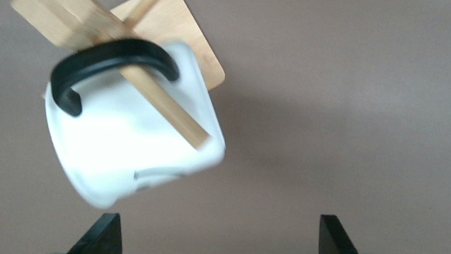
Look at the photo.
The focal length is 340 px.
The camera sees the cup at (131, 123) at a depth of 19 cm.
Per the wrist feed, pointing the jaws at the cup at (131, 123) needs a move up.
The lateral correction needed for the cup at (131, 123) is to the left.
